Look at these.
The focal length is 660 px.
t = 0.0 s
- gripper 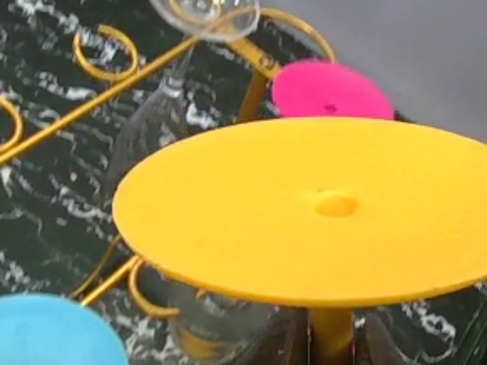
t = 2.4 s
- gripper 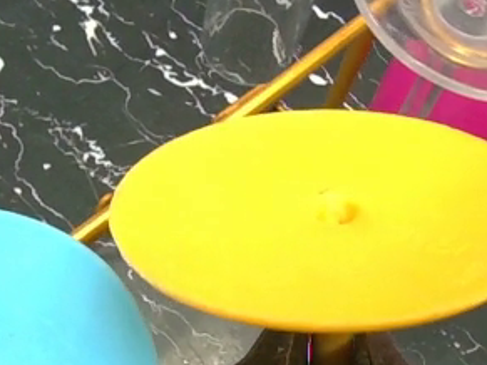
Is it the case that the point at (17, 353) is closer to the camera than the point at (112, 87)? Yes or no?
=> yes
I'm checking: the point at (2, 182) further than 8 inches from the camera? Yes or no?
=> yes
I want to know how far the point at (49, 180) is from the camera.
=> around 19.6 inches
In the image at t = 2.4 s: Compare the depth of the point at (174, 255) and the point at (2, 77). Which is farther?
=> the point at (2, 77)
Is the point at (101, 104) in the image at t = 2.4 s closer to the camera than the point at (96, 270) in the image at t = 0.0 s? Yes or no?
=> yes
